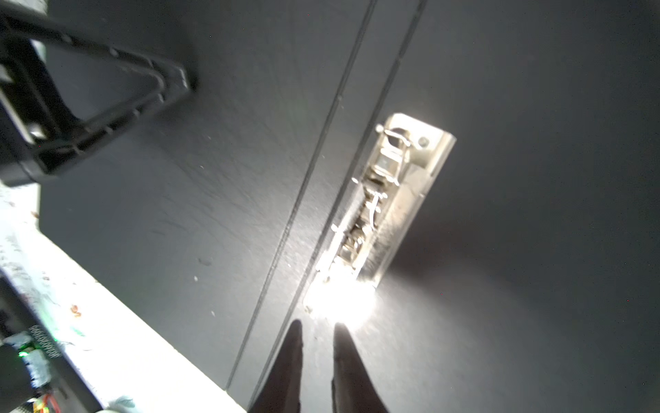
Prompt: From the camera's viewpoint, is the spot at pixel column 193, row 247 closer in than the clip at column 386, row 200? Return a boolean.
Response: false

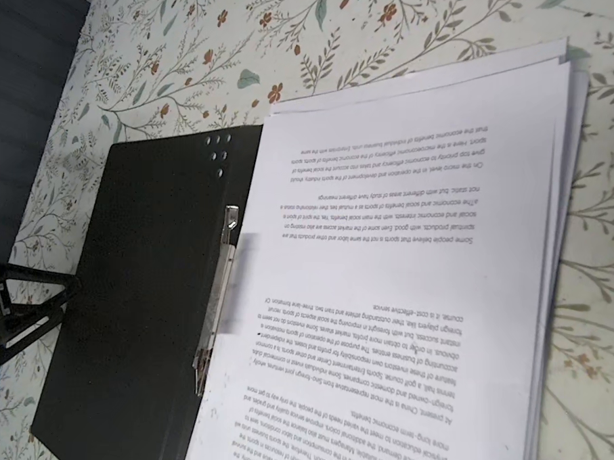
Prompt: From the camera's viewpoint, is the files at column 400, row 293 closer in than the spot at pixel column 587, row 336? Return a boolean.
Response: false

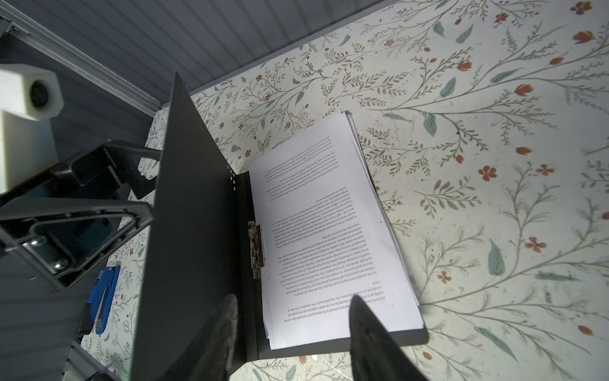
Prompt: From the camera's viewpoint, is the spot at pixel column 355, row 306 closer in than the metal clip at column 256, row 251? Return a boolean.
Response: true

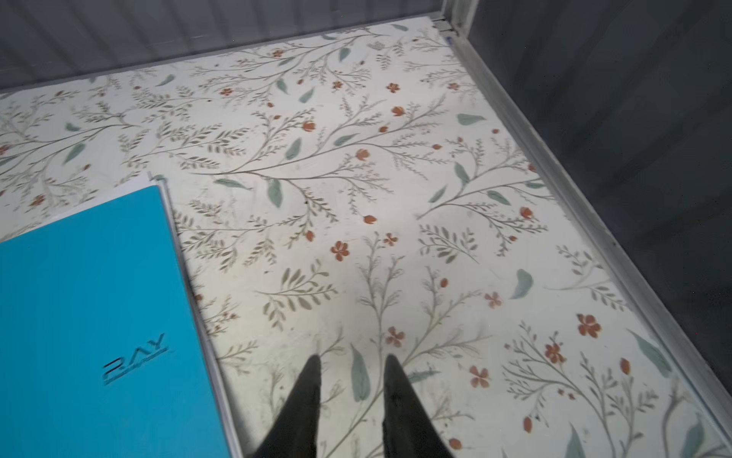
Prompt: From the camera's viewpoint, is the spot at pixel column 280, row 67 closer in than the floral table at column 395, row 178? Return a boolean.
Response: false

